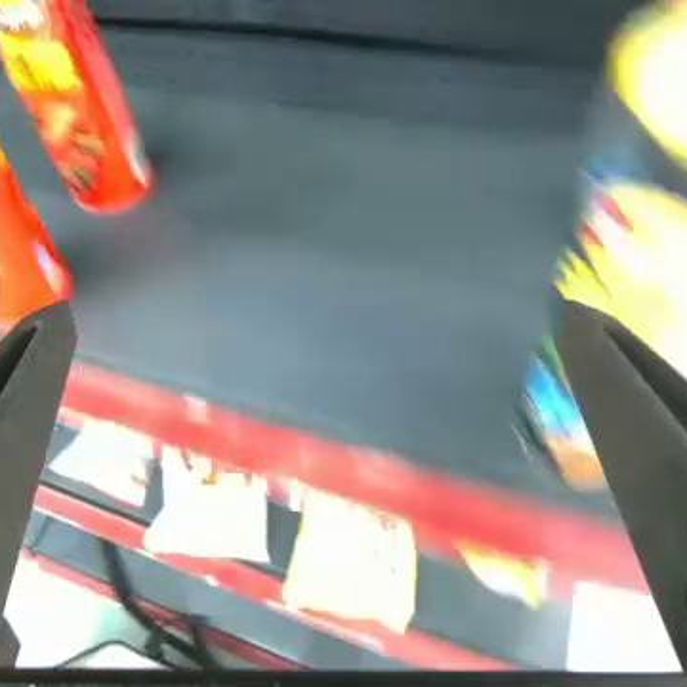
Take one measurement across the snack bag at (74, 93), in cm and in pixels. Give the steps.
Physical span ≈ 6.3 cm
Opposite edges: (31, 113), (115, 76)
Span in pixels = √((115 − 31)² + (113 − 76)²) = 92 px
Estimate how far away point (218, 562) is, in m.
0.76
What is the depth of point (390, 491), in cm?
35.4
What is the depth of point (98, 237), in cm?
48.3
